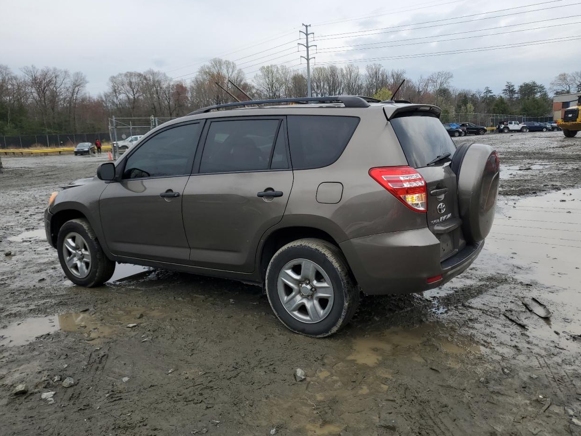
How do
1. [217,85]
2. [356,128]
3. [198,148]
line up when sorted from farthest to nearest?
1. [217,85]
2. [198,148]
3. [356,128]

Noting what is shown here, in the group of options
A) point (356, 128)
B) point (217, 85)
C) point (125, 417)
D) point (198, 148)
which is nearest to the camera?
point (125, 417)

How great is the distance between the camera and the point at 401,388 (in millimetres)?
2916

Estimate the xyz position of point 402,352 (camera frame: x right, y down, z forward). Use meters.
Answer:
(0.83, 1.00, 3.38)

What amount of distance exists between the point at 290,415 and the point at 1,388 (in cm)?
198

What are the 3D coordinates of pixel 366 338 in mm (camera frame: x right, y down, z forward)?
(602, 957, 3616)

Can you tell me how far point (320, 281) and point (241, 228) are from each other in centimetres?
81

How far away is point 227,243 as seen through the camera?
156 inches

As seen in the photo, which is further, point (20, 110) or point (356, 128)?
point (20, 110)

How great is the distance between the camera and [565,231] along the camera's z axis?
22.2 feet

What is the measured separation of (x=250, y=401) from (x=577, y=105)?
36674 millimetres

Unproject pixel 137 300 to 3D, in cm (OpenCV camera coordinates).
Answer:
(-157, 84, 468)

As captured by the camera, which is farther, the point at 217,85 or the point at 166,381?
the point at 217,85

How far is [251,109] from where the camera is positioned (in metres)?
4.08

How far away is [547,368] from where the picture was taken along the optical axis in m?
3.05

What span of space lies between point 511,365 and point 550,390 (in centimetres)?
34

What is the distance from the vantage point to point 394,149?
3329 millimetres

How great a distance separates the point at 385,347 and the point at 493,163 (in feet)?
6.02

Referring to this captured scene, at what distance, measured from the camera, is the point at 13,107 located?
7660 cm

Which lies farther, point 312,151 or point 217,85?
point 217,85

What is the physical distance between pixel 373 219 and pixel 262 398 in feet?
4.62

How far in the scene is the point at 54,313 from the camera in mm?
4403

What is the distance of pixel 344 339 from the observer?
3599 millimetres
